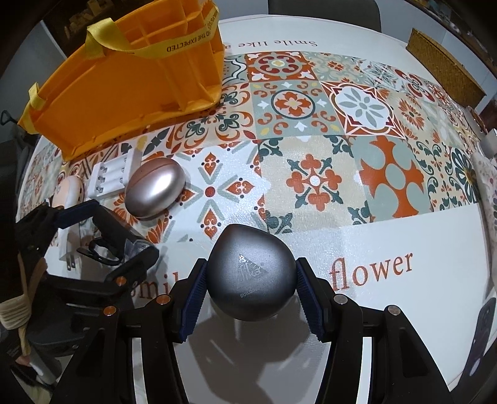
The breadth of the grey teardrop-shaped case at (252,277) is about 0.052 metres.
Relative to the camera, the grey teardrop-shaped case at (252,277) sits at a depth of 0.097 metres.
